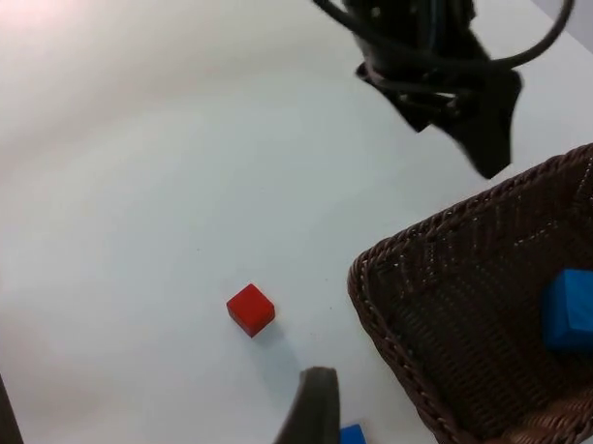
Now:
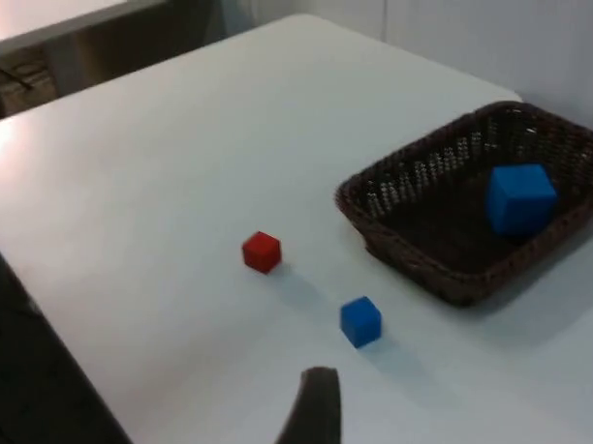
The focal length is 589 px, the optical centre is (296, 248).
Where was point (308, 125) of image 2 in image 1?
[351, 94]
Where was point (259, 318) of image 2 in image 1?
[231, 406]
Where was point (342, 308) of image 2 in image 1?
hidden
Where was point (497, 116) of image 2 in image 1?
out of view
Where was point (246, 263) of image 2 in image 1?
[230, 317]
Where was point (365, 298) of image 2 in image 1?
[359, 429]
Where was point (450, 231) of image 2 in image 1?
[487, 322]
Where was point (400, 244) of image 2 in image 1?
[414, 379]
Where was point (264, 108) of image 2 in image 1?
[301, 53]
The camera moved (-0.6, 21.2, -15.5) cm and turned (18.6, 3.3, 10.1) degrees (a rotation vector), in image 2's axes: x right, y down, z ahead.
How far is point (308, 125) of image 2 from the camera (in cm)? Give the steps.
Same point in image 1: (351, 94)
Lens distortion: small
With the camera's turn undone = (351, 94) rotated by (-18.6, -3.3, -10.1) degrees = (305, 284)
Parallax in y = 284 - 125 = 159 px
Pixels from centre = 284 - 248 = 36 px
Depth = (focal length × move down - pixels from centre × move ahead) / parallax = (589 × 21.2 - 36 × (-15.5)) / 159 = (12486.8 - (-558)) / 159 = 13044.8 / 159 = 82.0 cm
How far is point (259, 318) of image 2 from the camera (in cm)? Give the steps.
Same point in image 1: (231, 406)
Lens distortion: small
With the camera's turn undone = (231, 406) rotated by (-18.6, -3.3, -10.1) degrees = (235, 655)
Parallax in y = 655 - 318 = 337 px
Pixels from centre = 655 - 248 = 407 px
Depth = (focal length × move down - pixels from centre × move ahead) / parallax = (589 × 21.2 - 407 × (-15.5)) / 337 = (12486.8 - (-6308.5)) / 337 = 18795.3 / 337 = 55.8 cm
